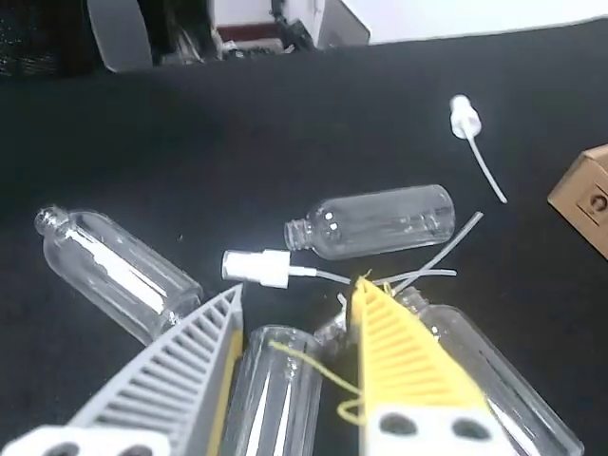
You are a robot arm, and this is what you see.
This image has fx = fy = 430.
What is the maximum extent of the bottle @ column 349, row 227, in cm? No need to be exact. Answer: 12 centimeters
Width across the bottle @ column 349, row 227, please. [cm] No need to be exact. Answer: 4 centimeters
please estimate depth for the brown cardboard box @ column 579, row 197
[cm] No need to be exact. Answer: 32 centimeters
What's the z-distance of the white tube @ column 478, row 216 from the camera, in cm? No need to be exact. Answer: 34 centimeters
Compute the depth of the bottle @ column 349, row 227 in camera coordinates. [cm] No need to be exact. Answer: 28 centimeters
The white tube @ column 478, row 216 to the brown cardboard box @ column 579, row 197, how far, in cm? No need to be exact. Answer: 7 centimeters
